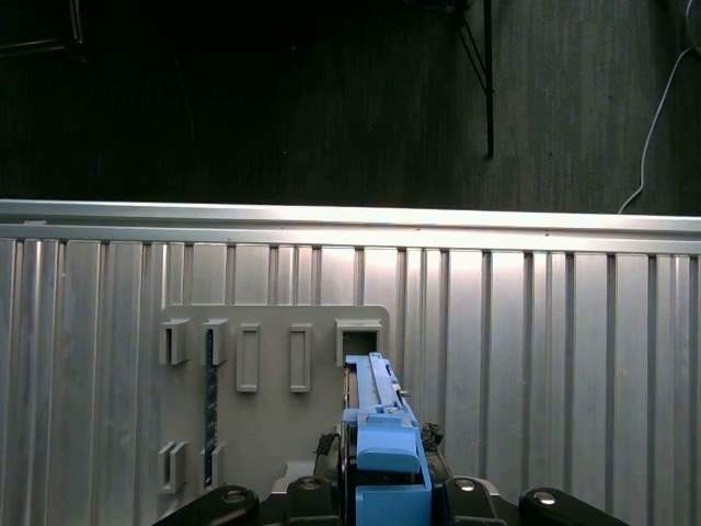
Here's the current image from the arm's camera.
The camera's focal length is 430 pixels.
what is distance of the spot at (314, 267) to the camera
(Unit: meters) Around 0.401 m.
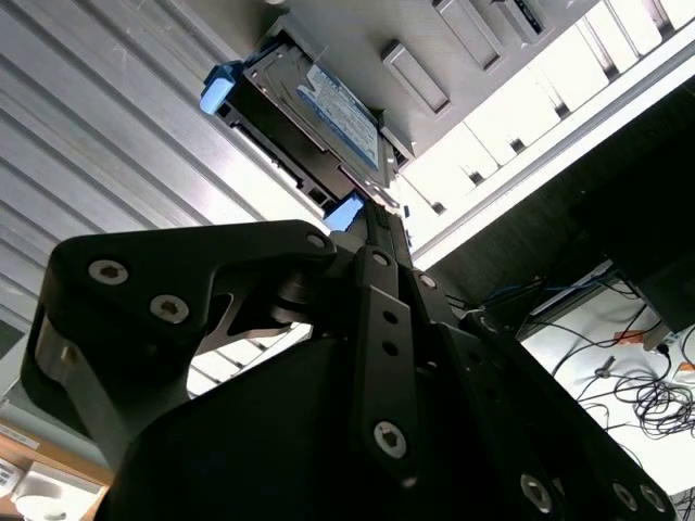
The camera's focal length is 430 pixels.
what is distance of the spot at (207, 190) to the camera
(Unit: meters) Around 0.366 m.
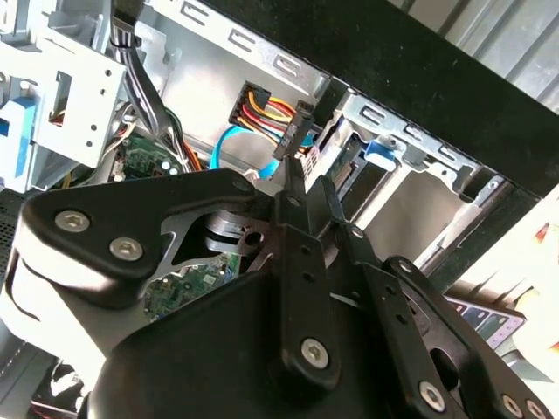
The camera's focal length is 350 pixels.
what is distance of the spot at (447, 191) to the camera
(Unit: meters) Around 0.238 m.
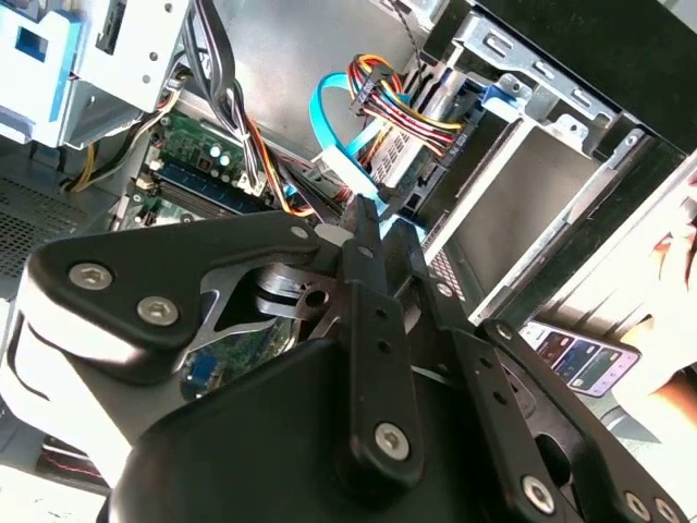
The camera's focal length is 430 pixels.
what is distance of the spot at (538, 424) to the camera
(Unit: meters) Around 0.100 m.
